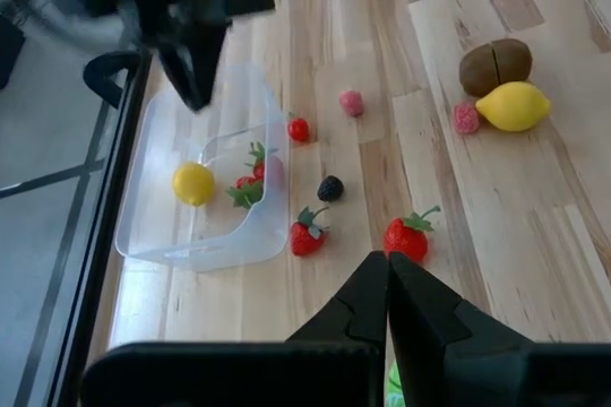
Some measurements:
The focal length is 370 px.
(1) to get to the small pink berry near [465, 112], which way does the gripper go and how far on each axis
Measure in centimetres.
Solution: Right by 8.8 centimeters / up by 2.2 centimeters / forward by 25.4 centimeters
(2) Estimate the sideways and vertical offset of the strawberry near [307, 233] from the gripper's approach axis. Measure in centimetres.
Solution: Left by 5.9 centimeters / down by 8.2 centimeters
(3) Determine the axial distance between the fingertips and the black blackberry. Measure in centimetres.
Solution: 23.7 centimeters
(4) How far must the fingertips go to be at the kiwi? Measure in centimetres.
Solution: 28.7 centimeters
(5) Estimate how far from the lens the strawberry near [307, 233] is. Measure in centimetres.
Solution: 33.5 centimeters
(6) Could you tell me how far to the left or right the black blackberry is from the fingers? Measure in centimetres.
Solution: Left by 3.9 centimeters
